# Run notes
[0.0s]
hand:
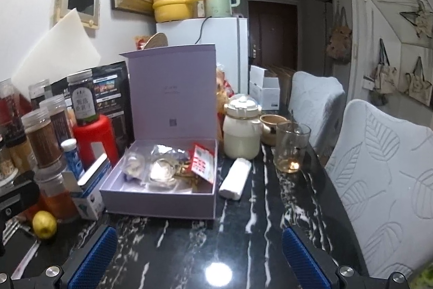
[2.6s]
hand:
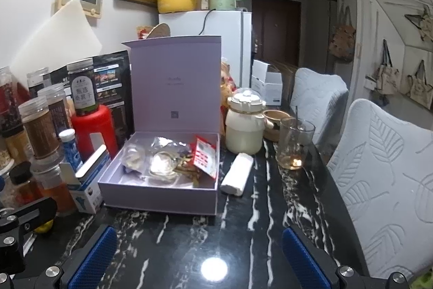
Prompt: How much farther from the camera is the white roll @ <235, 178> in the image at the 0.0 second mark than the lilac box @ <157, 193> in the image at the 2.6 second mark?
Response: 94mm.

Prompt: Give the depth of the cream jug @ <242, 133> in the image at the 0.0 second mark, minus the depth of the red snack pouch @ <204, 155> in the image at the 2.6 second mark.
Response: 71mm.

